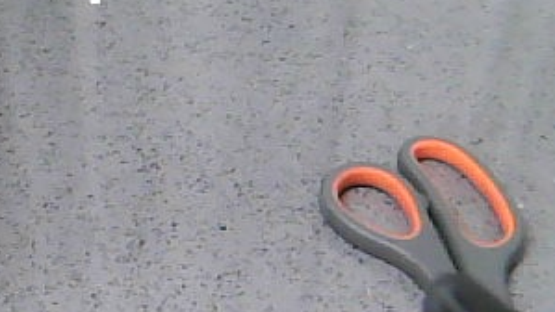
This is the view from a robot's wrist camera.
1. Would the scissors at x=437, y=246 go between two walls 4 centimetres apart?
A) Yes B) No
B)
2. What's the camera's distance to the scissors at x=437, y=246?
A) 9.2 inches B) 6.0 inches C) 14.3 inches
C)
